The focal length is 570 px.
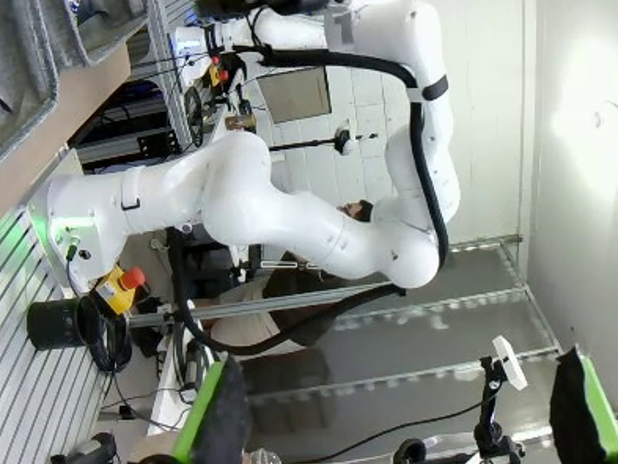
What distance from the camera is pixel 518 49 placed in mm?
3810

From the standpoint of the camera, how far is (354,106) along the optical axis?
13.092 ft

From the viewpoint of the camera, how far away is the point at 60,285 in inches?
38.14

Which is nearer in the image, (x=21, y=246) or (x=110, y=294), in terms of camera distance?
(x=21, y=246)

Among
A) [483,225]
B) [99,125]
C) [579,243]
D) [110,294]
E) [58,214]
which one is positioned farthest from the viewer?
[483,225]

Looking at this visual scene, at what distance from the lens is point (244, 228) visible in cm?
88.6

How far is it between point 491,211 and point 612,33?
6.318ft

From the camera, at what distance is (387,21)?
773 mm

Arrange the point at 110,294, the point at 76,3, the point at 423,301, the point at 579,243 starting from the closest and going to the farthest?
1. the point at 76,3
2. the point at 110,294
3. the point at 579,243
4. the point at 423,301

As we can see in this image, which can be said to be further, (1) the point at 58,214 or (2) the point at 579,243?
(2) the point at 579,243

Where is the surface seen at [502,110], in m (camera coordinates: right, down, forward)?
(1.430, -0.904, 4.010)

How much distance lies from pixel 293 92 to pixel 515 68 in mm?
1802

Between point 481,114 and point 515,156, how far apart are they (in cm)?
43.9

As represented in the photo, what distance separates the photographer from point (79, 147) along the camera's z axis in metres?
2.115

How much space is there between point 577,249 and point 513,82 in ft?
4.430

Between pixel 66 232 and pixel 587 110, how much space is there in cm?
306.9

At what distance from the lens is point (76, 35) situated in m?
0.643

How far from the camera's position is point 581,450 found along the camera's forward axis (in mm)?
105

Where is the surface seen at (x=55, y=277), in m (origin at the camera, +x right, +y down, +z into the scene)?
(-0.455, 0.082, 0.955)

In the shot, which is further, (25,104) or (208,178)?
(208,178)

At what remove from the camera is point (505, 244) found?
4548 millimetres

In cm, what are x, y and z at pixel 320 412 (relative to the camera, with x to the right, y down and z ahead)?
(5.3, 108.8, 332.2)

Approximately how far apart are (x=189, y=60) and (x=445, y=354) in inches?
98.66
